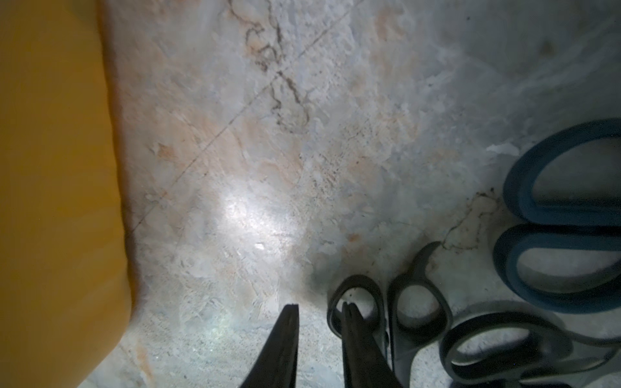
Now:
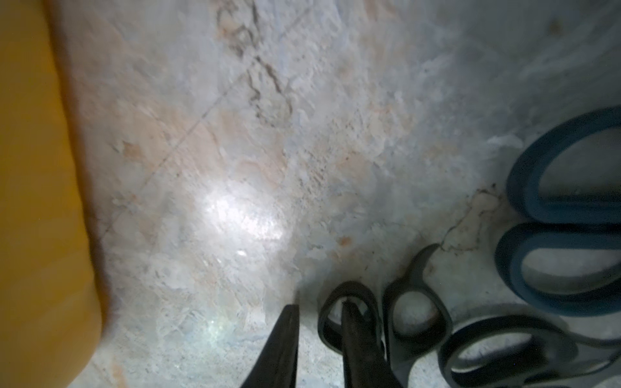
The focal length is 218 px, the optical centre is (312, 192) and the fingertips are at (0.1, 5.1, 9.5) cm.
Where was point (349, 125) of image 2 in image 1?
[360, 132]
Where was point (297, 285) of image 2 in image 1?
[308, 277]
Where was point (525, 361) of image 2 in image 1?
[522, 356]
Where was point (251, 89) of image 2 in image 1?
[273, 100]
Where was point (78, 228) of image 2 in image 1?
[115, 220]
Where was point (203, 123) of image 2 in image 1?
[230, 129]
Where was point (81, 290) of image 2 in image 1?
[114, 277]
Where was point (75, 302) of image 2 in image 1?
[109, 288]
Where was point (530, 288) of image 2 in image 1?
[527, 287]
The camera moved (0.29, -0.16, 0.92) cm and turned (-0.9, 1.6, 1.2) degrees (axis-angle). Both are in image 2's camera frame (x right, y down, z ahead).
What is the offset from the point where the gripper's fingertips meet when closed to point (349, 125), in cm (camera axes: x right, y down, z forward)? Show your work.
Match in image 1: (360, 132)
Lens distortion: small
With the camera's turn undone = (360, 132) rotated by (0.9, -1.6, -1.2) degrees = (353, 128)
Disparity in x = 353 - 349 = 4 px, too small to triangulate
Estimated depth ≈ 7.9 cm
Right of the camera = (x - centre x) * depth / focal length = (349 - 312) * 7.9 / 218 = 1.3 cm
Down from the camera = (y - centre y) * depth / focal length = (125 - 192) * 7.9 / 218 = -2.4 cm
Offset = (right, down, depth) - fingertips = (1.3, -2.4, 7.9) - (0.1, 5.1, 9.5) = (1.2, -7.5, -1.6) cm
Would the fingertips close on that exact spot? no
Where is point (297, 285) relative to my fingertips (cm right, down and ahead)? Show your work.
Match in image 1: (308, 277)
Lens distortion: small
With the camera's turn undone = (308, 277) rotated by (0.9, -1.6, -1.2) degrees = (304, 273)
Disparity in y = 273 - 285 = -12 px
Pixels from centre = 273 - 192 = 81 px
Depth = (focal length * move down - pixels from centre * move ahead) / disparity = (218 * (-0.16) - 81 * 0.92) / (-12) = (-34.88 - 74.52) / (-12) = -109.4 / (-12) = 9.1 cm
Right of the camera ≈ -0.7 cm
Down from the camera ≈ 3.6 cm
Offset = (right, down, depth) - fingertips = (-0.7, 3.6, 9.1) - (0.1, 5.1, 9.5) = (-0.8, -1.5, -0.4) cm
Would the fingertips close on that exact spot? maybe
